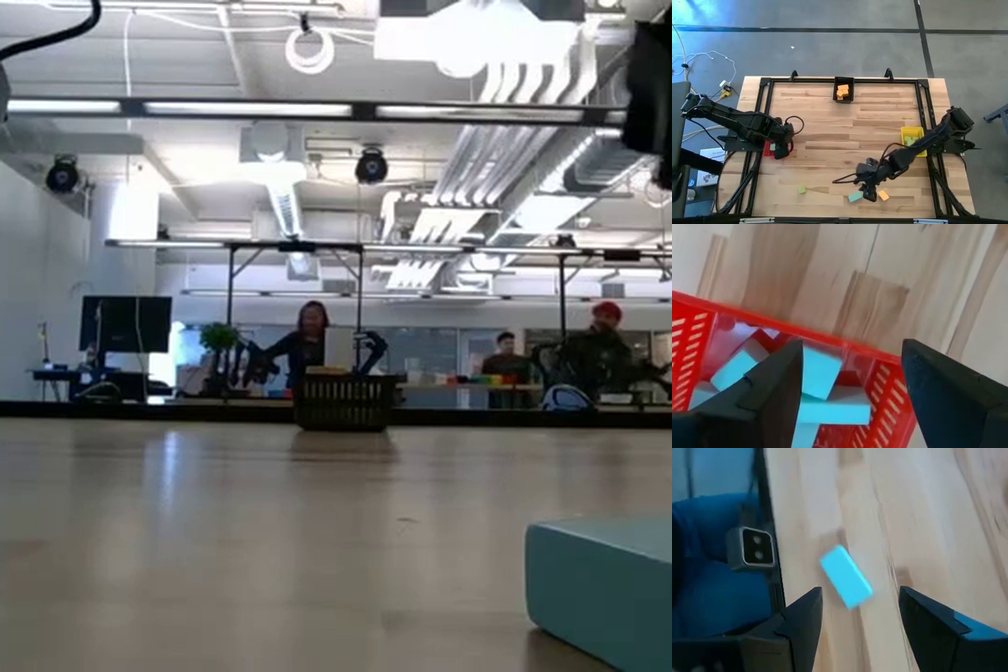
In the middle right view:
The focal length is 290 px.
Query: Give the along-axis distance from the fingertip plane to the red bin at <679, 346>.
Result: Something like 2.1 in.
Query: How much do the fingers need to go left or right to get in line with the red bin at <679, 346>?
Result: 3.9 in left, approximately.
